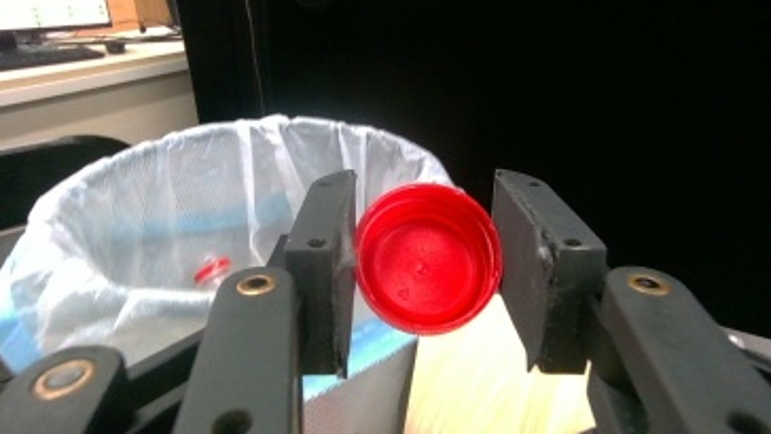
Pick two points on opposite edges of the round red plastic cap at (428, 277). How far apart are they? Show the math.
True size: about 3.0 cm
Edge pixels: (428, 183), (428, 335)
Apparent size = 335 - 183 = 152 px
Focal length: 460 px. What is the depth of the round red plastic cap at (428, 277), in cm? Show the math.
Depth = focal length * true size / apparent size = 460 * 3.0 / 152 = 9.1 cm
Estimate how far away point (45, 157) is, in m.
0.760
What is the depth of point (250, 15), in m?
1.427
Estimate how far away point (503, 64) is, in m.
1.266
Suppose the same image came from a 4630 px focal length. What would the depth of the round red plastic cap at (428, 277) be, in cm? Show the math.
Depth = focal length * true size / apparent size = 4630 * 3.0 / 152 = 91.4 cm
